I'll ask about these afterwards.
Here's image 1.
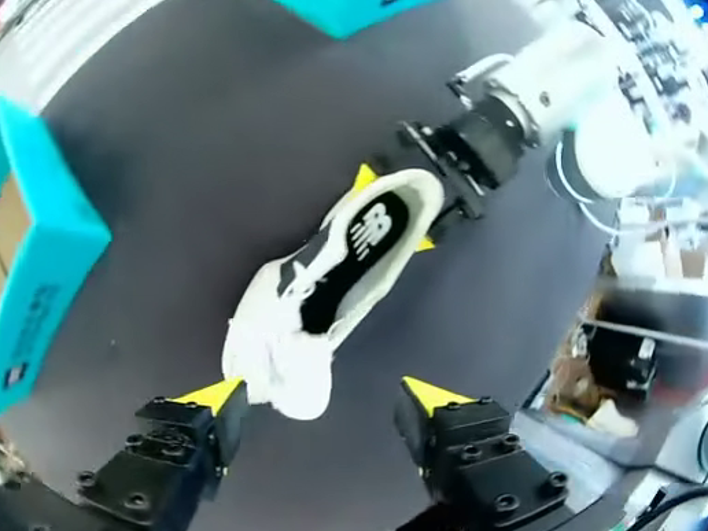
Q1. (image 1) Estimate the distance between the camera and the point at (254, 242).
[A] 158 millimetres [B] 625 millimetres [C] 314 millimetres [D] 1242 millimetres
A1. [C]

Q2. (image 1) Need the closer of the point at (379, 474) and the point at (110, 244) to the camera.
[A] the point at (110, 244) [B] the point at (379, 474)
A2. [A]

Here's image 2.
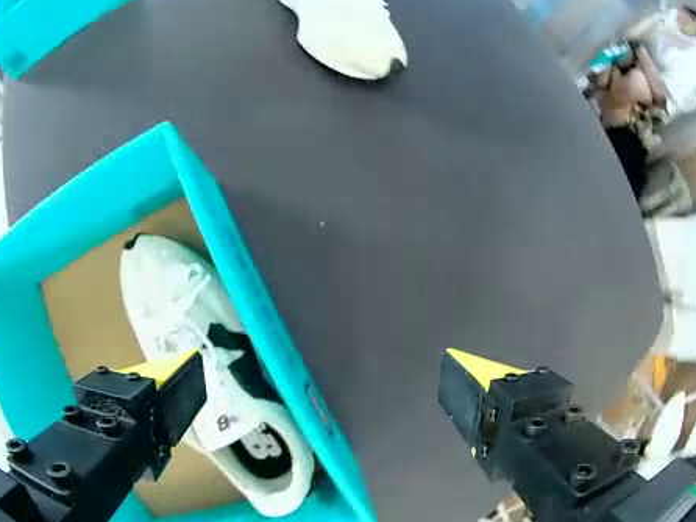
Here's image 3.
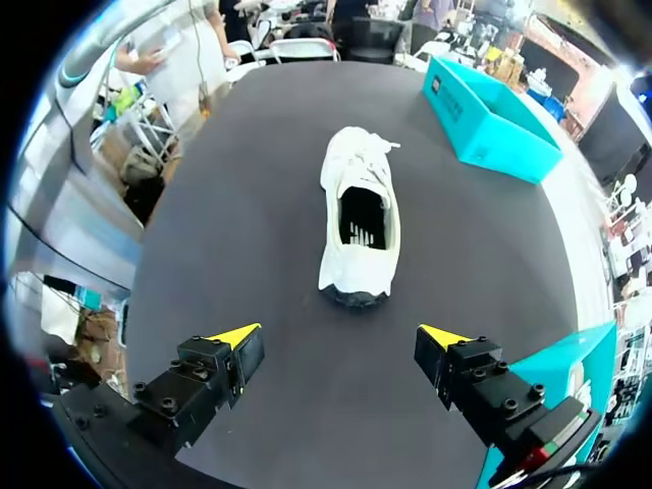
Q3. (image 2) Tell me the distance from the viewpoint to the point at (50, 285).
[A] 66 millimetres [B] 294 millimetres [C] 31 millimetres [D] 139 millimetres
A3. [B]

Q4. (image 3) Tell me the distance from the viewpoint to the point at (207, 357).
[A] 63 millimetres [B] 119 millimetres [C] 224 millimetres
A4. [A]

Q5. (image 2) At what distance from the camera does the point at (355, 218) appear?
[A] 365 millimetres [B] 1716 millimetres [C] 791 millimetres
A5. [A]

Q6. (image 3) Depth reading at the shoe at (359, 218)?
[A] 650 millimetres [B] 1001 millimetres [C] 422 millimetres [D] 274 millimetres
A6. [D]

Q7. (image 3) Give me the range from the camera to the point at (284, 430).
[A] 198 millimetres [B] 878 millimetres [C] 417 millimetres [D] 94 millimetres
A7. [A]

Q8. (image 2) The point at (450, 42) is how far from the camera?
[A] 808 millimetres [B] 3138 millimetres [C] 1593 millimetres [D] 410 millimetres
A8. [D]

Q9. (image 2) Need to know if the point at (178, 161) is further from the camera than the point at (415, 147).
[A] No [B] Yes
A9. [A]

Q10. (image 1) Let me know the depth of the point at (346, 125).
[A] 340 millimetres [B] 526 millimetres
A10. [A]

